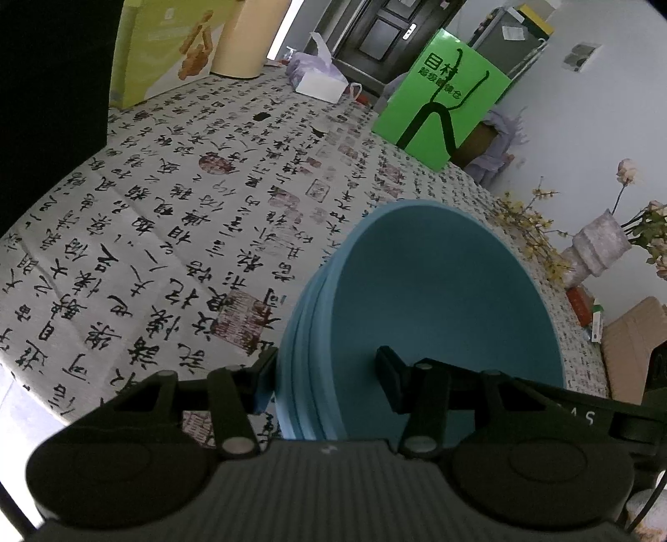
farther of the point at (345, 390) and the point at (495, 36) - The point at (495, 36)
camera range to the point at (588, 229) - 61.6 centimetres
lens-to-point at (359, 25) distance - 357.2 centimetres
the point at (469, 161) depth (from camera) - 117.5 centimetres
